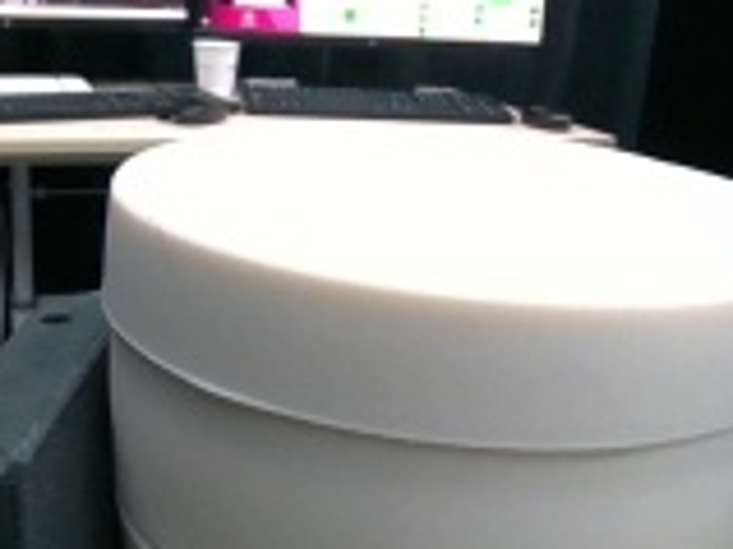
Prompt: Can you tell how far the spot at pixel <89, 232> is from the camera?
(A) 1.7 m (B) 0.9 m
Response: (A) 1.7 m

Prompt: Can you tell how far the spot at pixel <11, 80> is from the camera?
(A) 0.9 m (B) 0.5 m (C) 1.6 m (D) 2.8 m
Response: (C) 1.6 m

Prompt: Can you tell how far the spot at pixel <209, 20> is from the camera?
(A) 1.7 m (B) 1.2 m
Response: (A) 1.7 m

Prompt: Can you tell how far the spot at pixel <504, 20> is from the camera?
(A) 3.2 m (B) 1.7 m
Response: (B) 1.7 m

Prompt: Is the spot at pixel <403, 302> in excess of 0.04 m from the lens?
(A) No (B) Yes
Response: (B) Yes

Prompt: is the camera less than 0.036 m away from the spot at pixel <597, 542>
(A) Yes (B) No
Response: (B) No

